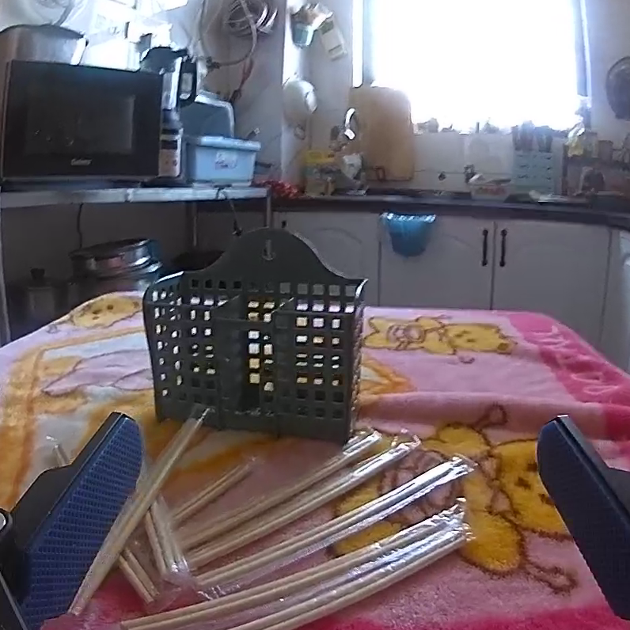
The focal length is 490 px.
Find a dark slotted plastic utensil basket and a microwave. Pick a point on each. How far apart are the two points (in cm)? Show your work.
Dark slotted plastic utensil basket: at (259, 335), depth ≈ 37.7 cm
Microwave: at (30, 121), depth ≈ 81.7 cm
Gap across the image ≈ 69.2 cm
Depth gap = 81.7 - 37.7 = 44.0 cm
Total distance = √(gap across the image² + depth gap²) = √(69.2² + 44.0²) = 82.0 cm
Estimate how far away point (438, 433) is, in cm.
38.6
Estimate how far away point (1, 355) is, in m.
0.52
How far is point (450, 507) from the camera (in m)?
0.28
